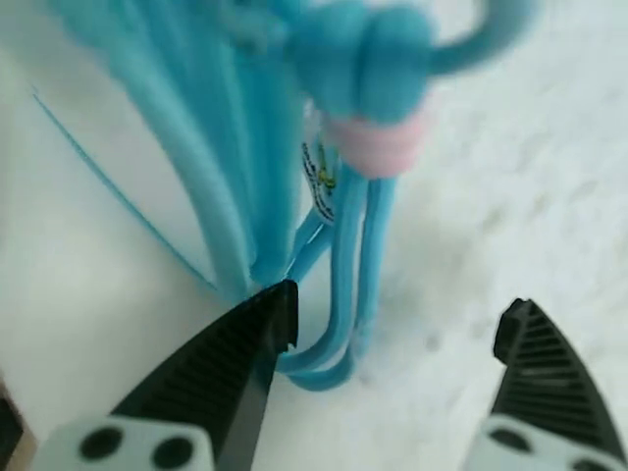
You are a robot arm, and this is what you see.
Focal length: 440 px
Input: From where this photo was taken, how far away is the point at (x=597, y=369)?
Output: 14.5 centimeters or so.
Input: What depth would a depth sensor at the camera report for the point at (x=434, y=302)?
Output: 15.0 centimeters, roughly.
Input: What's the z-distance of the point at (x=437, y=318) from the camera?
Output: Roughly 14.9 centimeters.
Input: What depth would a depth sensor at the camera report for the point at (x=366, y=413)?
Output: 14.3 centimeters from the camera.
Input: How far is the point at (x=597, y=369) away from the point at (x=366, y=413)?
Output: Roughly 7.7 centimeters.
